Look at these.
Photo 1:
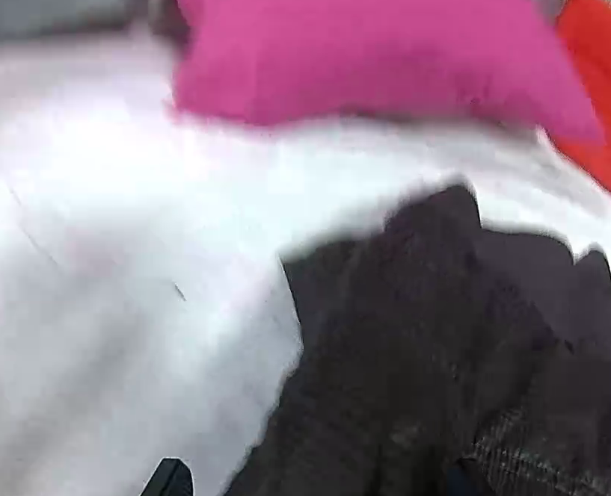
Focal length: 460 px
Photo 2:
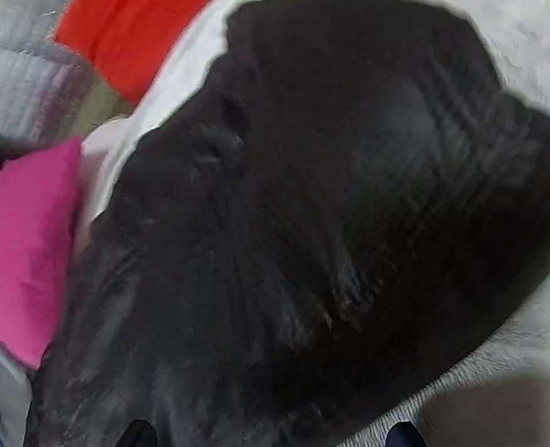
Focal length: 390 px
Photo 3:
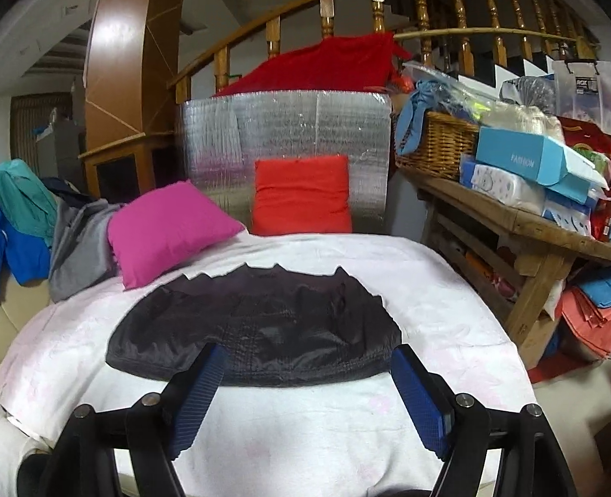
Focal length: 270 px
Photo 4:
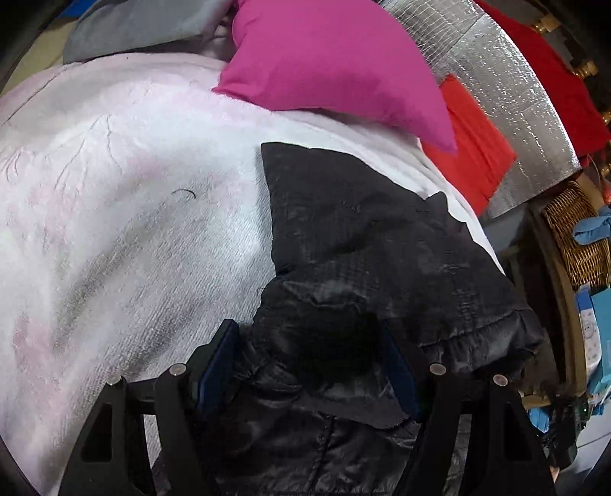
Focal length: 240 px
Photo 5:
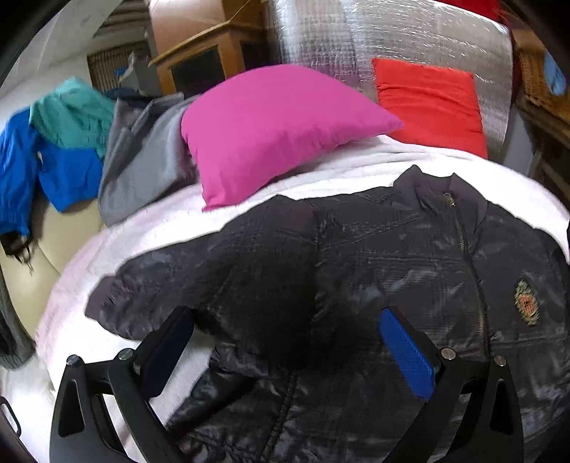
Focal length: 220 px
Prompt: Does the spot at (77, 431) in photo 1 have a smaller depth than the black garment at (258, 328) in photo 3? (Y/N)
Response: Y

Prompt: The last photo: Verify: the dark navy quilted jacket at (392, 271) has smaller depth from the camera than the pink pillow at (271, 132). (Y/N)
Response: Y

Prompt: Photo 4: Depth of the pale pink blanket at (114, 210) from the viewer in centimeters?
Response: 11.5

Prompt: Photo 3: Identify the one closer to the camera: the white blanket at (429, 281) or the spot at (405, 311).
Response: spot at (405, 311)

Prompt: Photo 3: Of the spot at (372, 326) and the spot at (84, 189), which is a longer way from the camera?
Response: spot at (84, 189)

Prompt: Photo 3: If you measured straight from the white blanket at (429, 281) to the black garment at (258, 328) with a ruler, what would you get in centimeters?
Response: 51.6

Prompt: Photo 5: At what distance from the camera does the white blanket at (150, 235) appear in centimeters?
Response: 34.0

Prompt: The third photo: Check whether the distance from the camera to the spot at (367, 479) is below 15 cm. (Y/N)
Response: N

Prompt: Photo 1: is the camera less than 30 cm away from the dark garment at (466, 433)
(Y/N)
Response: Y

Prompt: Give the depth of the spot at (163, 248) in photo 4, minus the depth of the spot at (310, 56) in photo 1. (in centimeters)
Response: -19.1

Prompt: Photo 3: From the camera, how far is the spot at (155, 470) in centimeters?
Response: 4.0

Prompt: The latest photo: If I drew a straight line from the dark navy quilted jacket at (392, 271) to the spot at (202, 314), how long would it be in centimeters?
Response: 17.4

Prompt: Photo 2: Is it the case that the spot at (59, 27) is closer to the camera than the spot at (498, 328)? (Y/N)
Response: N

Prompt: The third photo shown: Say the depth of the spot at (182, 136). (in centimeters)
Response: 115.8

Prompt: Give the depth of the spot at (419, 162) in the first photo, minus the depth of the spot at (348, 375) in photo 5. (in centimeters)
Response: 23.6

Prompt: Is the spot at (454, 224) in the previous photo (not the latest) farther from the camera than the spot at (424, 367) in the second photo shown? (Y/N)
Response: Y

